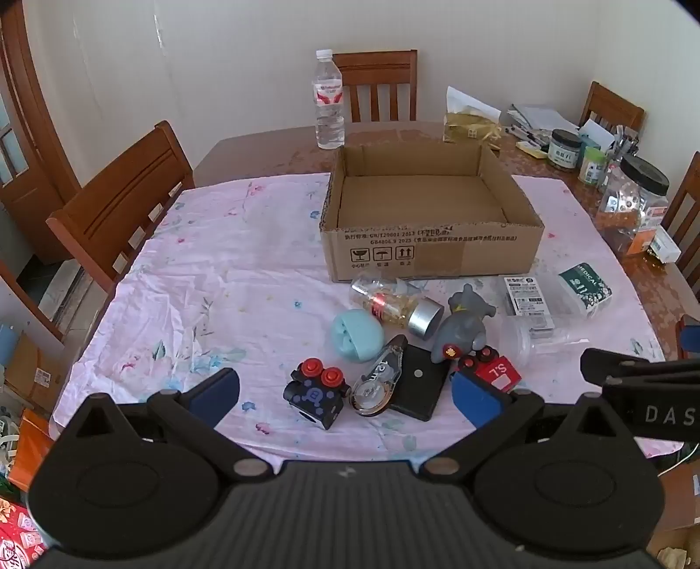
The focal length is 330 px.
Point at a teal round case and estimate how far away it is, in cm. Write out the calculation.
Pixel: (357, 335)
Edge pixels: (331, 339), (383, 332)
Span in the image = sqrt((383 - 331)^2 + (339 - 332)^2) = 52 px
Physical span: about 5.1 cm
Distance = focal length * physical span / span in the image = 330 * 5.1 / 52 = 32.4 cm
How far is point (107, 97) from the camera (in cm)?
110.7
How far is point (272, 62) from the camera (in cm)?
111.3
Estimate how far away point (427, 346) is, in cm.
31.9
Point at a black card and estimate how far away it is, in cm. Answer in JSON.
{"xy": [420, 385], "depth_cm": 28.1}
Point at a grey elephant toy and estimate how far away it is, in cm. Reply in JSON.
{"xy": [464, 326], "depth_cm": 27.1}
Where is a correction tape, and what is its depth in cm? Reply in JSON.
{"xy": [381, 381], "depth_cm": 27.6}
